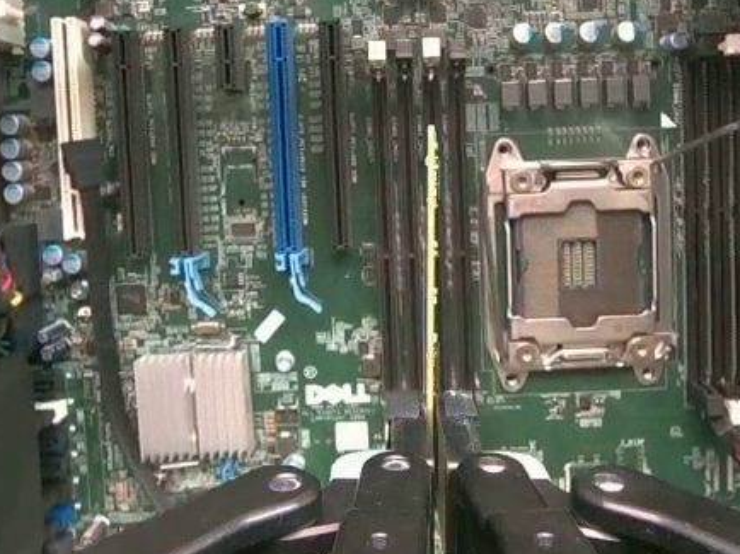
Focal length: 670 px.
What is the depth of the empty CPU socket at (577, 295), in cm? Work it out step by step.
Physical size ≈ 8.4 cm
Edges: (573, 160), (580, 368)
Size in the image = √((580 - 573)² + (368 - 160)²) = 208 px
Depth = focal length · physical size / size in the image = 670 · 8.4 / 208 = 27.1 cm
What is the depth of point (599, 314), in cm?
27.2
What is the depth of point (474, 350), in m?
0.275
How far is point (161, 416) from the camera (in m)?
0.267
